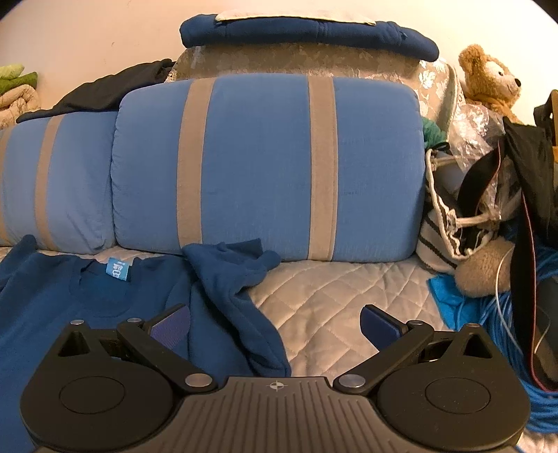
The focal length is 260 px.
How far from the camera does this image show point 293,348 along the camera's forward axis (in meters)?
0.285

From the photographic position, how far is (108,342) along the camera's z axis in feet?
0.238

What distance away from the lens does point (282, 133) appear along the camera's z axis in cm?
38.1

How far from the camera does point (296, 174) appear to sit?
39.1 cm

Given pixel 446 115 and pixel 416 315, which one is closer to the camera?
pixel 416 315

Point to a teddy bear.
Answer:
(488, 80)

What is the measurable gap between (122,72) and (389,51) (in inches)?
24.26

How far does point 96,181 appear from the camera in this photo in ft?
1.383

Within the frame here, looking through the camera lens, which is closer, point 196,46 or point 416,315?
point 416,315

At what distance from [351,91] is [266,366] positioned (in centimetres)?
42.1

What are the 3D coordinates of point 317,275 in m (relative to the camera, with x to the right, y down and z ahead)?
(0.061, 0.046, 0.386)

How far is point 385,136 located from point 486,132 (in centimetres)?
22.2

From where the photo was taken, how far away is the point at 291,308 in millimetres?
334

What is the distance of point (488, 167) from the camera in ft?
1.005

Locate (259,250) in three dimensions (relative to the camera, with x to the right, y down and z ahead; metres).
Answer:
(-0.028, 0.010, 0.411)

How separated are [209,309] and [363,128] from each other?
34.7 cm

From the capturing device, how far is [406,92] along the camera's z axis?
37.2 centimetres
